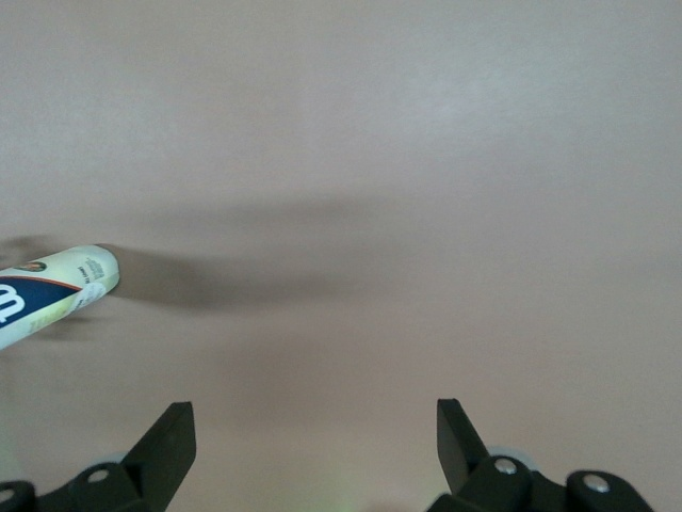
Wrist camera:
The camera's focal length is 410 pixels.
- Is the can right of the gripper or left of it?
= left
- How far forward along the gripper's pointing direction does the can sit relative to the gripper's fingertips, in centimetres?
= 28.2
